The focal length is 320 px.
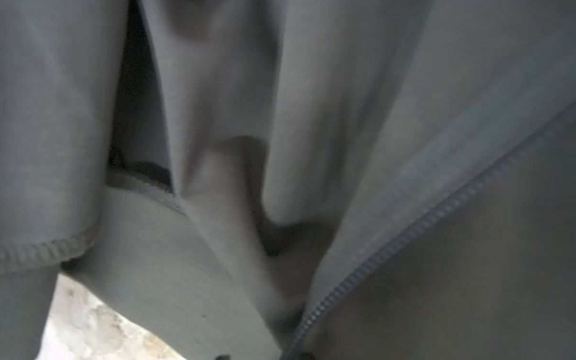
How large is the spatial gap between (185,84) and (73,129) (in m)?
0.04

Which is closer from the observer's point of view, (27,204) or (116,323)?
(27,204)

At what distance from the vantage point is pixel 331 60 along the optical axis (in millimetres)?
98

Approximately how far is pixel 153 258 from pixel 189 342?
0.127 feet

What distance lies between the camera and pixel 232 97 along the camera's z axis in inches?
4.39

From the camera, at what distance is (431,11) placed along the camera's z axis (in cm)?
9.6

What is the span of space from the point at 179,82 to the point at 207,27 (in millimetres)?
20

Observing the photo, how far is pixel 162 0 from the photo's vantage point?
10.3 cm

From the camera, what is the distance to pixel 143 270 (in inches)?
5.51

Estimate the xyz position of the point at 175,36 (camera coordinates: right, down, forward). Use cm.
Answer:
(-3.7, -4.3, 10.3)

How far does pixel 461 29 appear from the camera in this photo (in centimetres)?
9.4

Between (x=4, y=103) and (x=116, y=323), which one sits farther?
(x=116, y=323)

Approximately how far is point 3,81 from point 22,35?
14 millimetres

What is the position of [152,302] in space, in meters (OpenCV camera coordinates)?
(-0.062, 0.052, 0.141)

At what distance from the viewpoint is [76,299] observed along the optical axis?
15.4cm

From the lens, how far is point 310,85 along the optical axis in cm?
10.0

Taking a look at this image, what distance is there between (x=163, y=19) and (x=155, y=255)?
89 mm

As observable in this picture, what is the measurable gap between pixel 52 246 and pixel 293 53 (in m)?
0.10

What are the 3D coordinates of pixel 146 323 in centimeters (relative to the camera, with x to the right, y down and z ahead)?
(-6.7, 6.3, 14.4)

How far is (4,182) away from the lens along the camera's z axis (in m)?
0.09
